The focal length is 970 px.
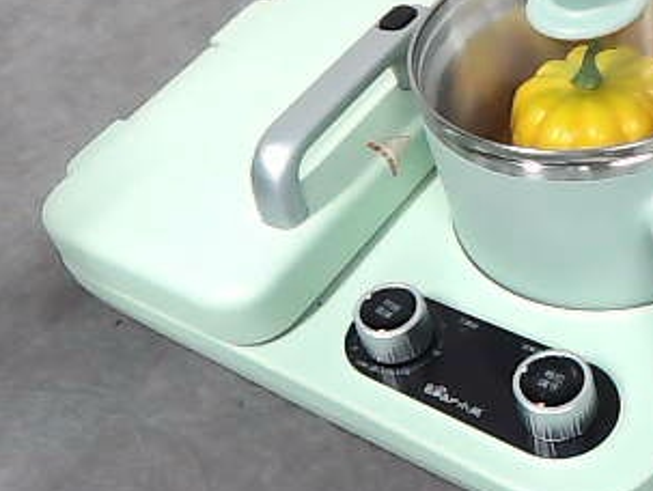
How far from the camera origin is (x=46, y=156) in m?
0.73

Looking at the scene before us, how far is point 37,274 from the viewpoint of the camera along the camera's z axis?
2.097 feet

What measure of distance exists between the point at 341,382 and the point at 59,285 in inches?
10.15

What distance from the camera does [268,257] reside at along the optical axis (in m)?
0.46

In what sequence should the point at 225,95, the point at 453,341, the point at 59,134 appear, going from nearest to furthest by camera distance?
1. the point at 453,341
2. the point at 225,95
3. the point at 59,134

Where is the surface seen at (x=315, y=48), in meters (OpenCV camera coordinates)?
(-0.005, -0.111, 0.567)

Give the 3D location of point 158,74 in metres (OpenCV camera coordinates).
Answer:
(-0.125, -0.128, 0.768)

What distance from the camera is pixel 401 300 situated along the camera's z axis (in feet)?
1.43

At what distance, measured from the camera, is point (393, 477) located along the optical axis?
0.46 metres

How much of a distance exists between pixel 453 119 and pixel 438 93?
1.3cm

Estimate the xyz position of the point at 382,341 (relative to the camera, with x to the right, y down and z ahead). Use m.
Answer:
(0.024, 0.042, 0.425)

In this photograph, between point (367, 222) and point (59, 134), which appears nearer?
point (367, 222)

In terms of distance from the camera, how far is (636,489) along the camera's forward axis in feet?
1.19

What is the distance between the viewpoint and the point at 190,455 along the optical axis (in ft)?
1.65

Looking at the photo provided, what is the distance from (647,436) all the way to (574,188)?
0.10 metres

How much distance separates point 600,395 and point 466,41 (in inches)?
6.88

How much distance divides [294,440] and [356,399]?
2.99 inches

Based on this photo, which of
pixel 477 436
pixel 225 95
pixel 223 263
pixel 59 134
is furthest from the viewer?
pixel 59 134

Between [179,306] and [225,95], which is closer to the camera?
[179,306]

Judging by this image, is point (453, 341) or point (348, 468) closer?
point (453, 341)

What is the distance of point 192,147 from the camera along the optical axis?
1.747 ft

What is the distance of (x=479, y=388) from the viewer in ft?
1.35

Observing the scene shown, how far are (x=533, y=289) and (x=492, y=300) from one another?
2.2 cm
